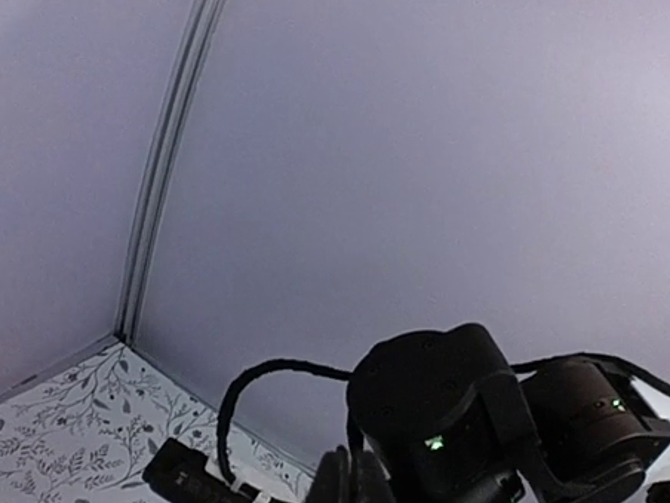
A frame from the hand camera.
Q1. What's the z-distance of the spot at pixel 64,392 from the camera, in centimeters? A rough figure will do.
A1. 66

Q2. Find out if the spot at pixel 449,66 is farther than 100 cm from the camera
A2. No

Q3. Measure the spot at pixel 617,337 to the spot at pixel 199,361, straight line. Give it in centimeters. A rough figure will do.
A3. 64

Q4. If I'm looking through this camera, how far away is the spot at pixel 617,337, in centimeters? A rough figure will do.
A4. 56

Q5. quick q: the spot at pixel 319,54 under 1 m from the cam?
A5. Yes

